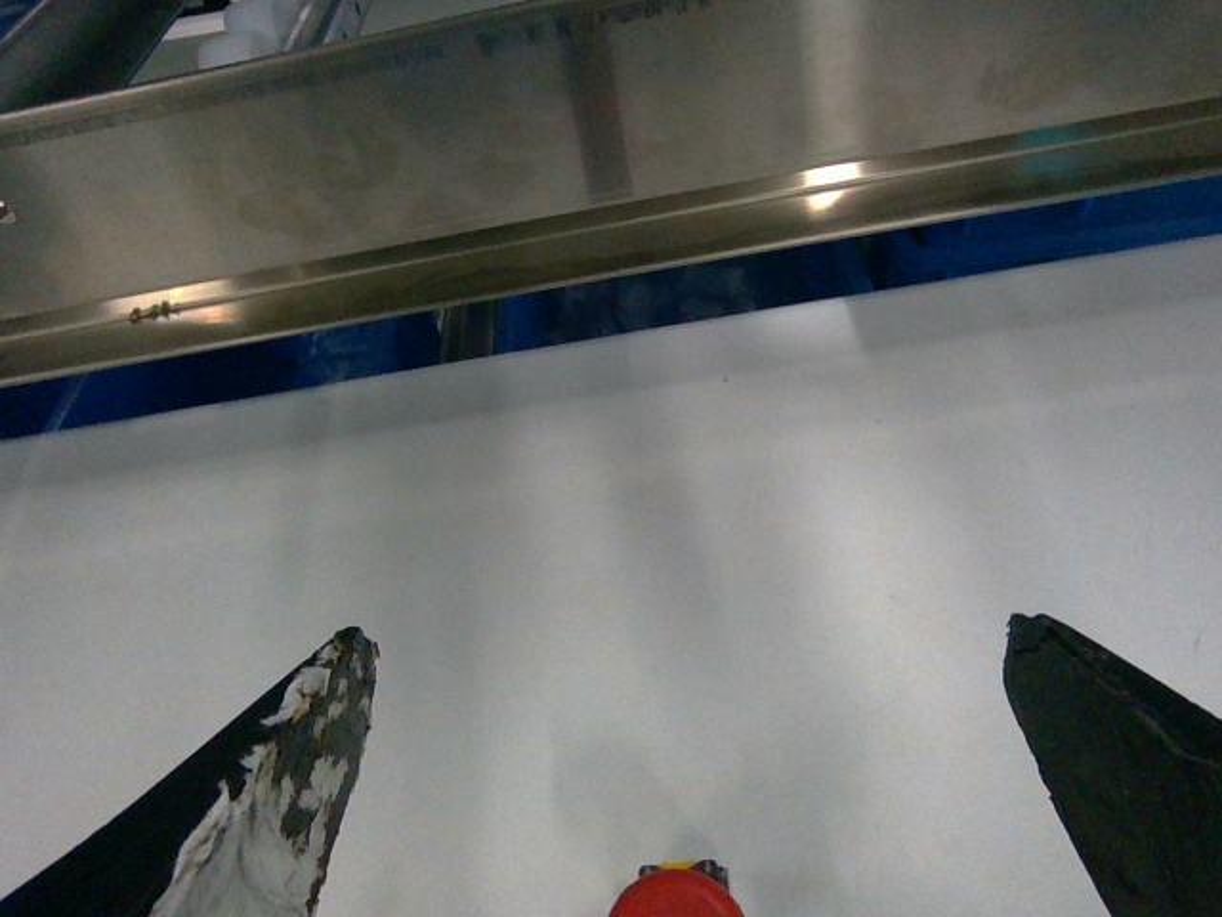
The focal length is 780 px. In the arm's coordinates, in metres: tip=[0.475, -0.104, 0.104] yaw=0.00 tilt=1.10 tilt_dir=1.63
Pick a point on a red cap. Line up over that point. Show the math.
Red cap: at (684, 889)
Going straight down, the gripper lands at: (742, 829)
Error right in the image ≈ -0.015 m
Error up in the image ≈ -0.022 m
Image right, in the arm's axes = (cos(yaw), sin(yaw)) = (cos(0.00), sin(0.00)) = (1.000, 0.000)
Image up, in the arm's axes = (-sin(yaw), cos(yaw)) = (0.000, 1.000)
Move = error right × image right + error up × image up = -0.015 × (1.000, 0.000) + (-0.022) × (0.000, 1.000) = (-0.015, -0.022) m
Target = tip + move = (0.475, -0.104) + (-0.015, -0.022) = (0.460, -0.126) m
Length of the move = √((-0.015)² + (-0.022)²) = 0.027 m
Lined up to begin with (within 0.02 m)? 0.027 ≥ 0.02, so no
